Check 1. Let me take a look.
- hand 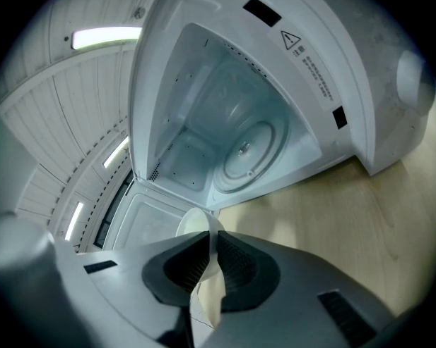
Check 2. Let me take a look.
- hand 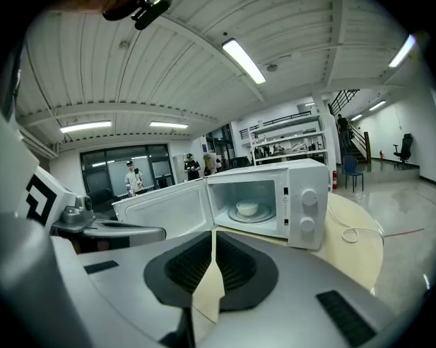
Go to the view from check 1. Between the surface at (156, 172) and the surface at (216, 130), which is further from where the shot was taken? surface at (216, 130)
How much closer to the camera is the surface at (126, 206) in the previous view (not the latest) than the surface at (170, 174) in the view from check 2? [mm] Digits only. 4274
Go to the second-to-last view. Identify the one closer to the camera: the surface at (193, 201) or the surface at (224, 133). surface at (193, 201)
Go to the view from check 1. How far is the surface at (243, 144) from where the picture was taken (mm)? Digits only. 288
